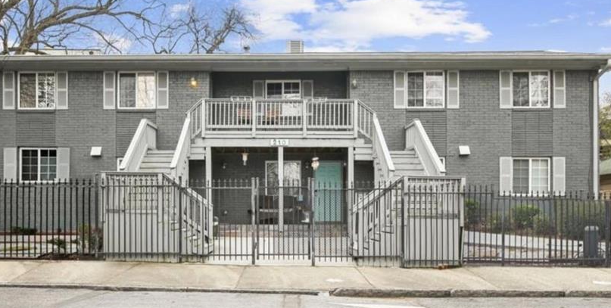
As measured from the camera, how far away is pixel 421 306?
8.79 m

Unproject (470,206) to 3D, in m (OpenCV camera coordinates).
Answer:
(4.83, 1.56, 17.56)

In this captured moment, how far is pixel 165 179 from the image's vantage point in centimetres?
1238

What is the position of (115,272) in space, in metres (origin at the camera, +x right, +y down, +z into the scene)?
(-3.54, 2.21, 10.77)

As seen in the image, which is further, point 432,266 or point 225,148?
point 225,148

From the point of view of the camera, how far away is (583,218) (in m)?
14.4

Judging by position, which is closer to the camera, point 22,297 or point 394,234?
point 22,297

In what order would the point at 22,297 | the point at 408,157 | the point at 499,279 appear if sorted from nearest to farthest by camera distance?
the point at 22,297 < the point at 499,279 < the point at 408,157

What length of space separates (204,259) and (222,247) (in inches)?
76.5

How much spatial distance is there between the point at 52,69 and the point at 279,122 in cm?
748

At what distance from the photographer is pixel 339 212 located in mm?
19737

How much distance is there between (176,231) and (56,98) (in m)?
9.16

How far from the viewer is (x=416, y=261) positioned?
12.0 metres

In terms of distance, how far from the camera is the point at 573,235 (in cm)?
1371

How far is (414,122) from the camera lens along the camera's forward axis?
1784 centimetres

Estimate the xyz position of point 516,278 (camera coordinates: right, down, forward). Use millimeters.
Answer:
(3862, 2277, 10991)

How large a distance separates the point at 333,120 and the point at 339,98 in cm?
179

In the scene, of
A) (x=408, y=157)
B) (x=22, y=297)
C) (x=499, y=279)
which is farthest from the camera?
(x=408, y=157)

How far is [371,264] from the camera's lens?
12281 millimetres

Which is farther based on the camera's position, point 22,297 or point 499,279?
point 499,279

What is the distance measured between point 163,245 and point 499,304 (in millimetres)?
6554

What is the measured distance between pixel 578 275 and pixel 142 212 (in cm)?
859

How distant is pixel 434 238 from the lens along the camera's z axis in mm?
12034
